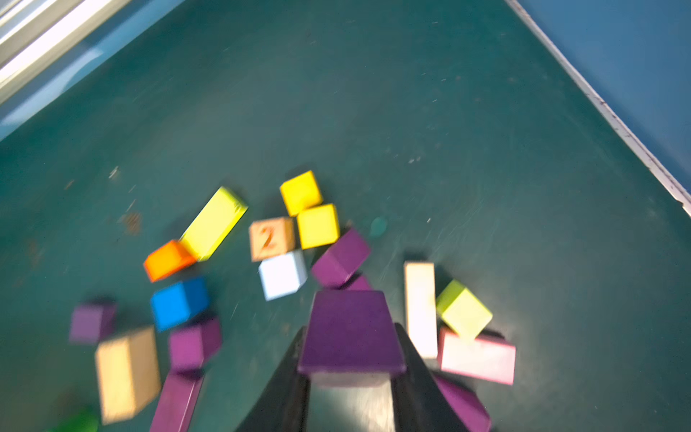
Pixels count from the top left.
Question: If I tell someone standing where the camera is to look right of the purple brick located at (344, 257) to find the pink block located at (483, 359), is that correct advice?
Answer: yes

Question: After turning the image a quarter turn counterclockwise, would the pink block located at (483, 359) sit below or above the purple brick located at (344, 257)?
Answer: above

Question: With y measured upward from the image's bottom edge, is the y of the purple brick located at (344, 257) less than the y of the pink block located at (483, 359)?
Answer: no

